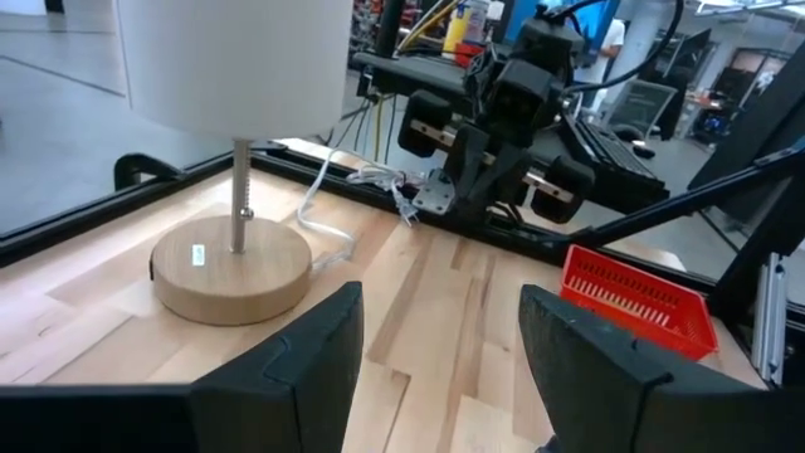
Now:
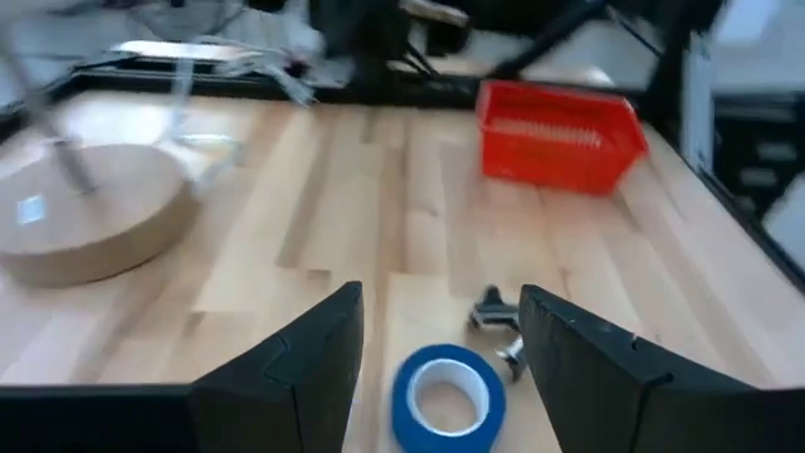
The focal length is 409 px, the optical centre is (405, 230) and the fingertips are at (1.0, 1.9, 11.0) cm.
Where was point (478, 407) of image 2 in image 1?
out of view
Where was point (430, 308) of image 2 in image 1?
[494, 439]
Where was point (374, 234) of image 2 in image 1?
[452, 353]
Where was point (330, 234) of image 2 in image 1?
[414, 342]
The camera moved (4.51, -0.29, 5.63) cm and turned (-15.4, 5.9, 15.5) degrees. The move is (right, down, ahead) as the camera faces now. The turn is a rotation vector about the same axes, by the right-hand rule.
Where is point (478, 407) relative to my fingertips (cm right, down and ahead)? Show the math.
Same point in image 1: out of view, so can't triangulate
Depth ≈ 22.8 cm
Right of the camera = (x - centre x) * depth / focal length = (478 - 405) * 22.8 / 409 = 4.1 cm
Down from the camera = (y - centre y) * depth / focal length = (407 - 230) * 22.8 / 409 = 9.9 cm
From the fingertips = (right, down, depth) - fingertips = (4.1, 9.9, 22.8) - (1.0, 1.9, 11.0) = (3.1, 8.0, 11.8) cm
Is that point where the fingertips would close? no
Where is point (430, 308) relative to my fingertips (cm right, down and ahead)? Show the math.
Same point in image 1: (494, 439)
Lens distortion: small
With the camera's turn undone = (494, 439) rotated by (15.4, -5.9, -15.5) degrees = (478, 291)
Shift in x = 478 - 430 = 48 px
Pixels from centre = 478 - 405 = 73 px
Depth = (focal length * move right - pixels from centre * move ahead) / shift = (409 * 4.51 - 73 * 5.63) / 48 = (1844.59 - 410.99) / 48 = 1433.6 / 48 = 29.9 cm
Right of the camera = (x - centre x) * depth / focal length = (430 - 405) * 29.9 / 409 = 1.8 cm
Down from the camera = (y - centre y) * depth / focal length = (308 - 230) * 29.9 / 409 = 5.7 cm
From the fingertips = (right, down, depth) - fingertips = (1.8, 5.7, 29.9) - (1.0, 1.9, 11.0) = (0.8, 3.8, 18.9) cm
Is that point where the fingertips would close? no
